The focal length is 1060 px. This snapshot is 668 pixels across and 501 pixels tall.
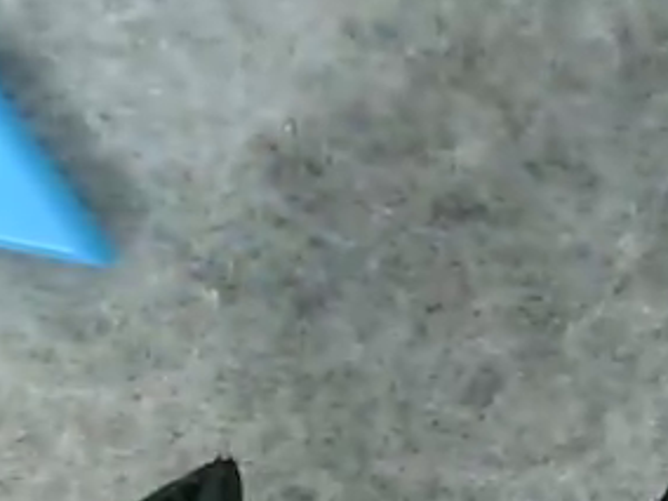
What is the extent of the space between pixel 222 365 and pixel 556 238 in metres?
0.05

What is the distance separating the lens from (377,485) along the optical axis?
0.458ft

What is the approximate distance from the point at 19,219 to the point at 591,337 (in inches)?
2.86

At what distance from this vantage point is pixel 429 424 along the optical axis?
0.14 meters

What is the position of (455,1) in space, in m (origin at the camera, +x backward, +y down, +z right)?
(-0.129, -0.030, 0.014)

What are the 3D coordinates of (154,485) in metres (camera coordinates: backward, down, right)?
(-0.139, 0.031, -0.024)

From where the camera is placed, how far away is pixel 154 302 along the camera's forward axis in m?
0.14

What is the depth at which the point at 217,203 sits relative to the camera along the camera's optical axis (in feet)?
0.44

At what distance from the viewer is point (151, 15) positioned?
12.9 cm

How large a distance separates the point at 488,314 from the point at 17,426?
0.06 m

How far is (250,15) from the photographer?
12.9 centimetres

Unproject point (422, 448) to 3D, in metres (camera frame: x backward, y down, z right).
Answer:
(-0.139, 0.026, 0.012)

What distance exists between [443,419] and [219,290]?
0.03m

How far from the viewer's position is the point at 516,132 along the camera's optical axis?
0.433ft

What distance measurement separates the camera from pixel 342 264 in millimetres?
134

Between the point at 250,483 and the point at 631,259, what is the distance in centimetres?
5.7

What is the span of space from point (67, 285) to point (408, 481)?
0.168 feet

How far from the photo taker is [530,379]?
137mm
